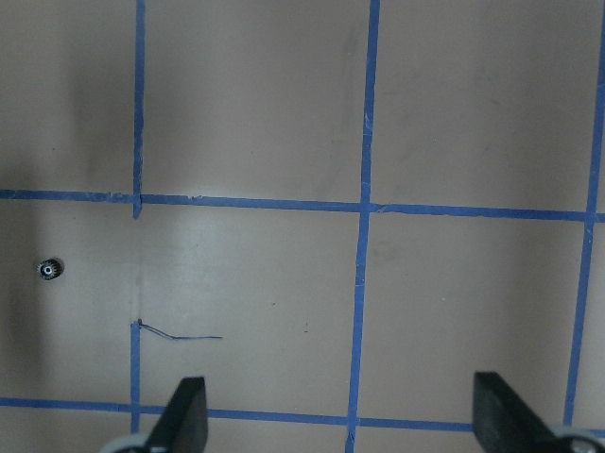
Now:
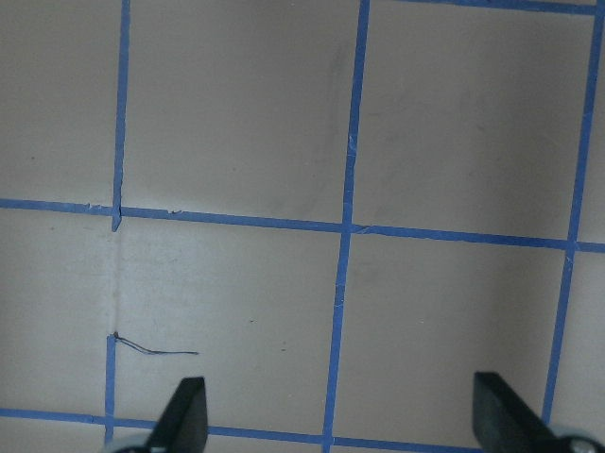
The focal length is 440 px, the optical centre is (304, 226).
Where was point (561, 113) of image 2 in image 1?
[576, 85]
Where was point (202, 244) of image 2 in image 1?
[222, 229]
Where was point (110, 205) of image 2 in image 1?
[130, 193]
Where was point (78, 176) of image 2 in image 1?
[99, 166]
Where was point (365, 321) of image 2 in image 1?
[386, 300]
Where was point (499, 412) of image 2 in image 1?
on the gripper
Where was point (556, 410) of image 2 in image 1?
[581, 383]
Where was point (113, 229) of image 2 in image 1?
[135, 217]
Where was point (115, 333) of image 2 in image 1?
[139, 320]
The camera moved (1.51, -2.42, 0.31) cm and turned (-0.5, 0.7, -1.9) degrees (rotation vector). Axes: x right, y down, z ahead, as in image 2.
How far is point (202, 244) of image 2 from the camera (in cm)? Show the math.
In image 1: (222, 229)
Lens distortion: small
With the camera's turn undone = (222, 229) rotated by (0.5, -0.7, 1.9) degrees = (216, 222)
Parallax in y = 222 - 244 = -22 px
Pixels from centre = 222 - 226 = -4 px
Depth = (focal length × move down - pixels from centre × move ahead) / parallax = (440 × (-2.42) - (-4) × 0.31) / (-22) = (-1064.8 - (-1.24)) / (-22) = -1063.56 / (-22) = 48.3 cm
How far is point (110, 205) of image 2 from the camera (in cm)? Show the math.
In image 1: (130, 193)
Lens distortion: small
With the camera's turn undone = (130, 193) rotated by (0.5, -0.7, 1.9) degrees = (125, 183)
Parallax in y = 183 - 205 = -22 px
Pixels from centre = 183 - 226 = -43 px
Depth = (focal length × move down - pixels from centre × move ahead) / parallax = (440 × (-2.42) - (-43) × 0.31) / (-22) = (-1064.8 - (-13.33)) / (-22) = -1051.47 / (-22) = 47.8 cm
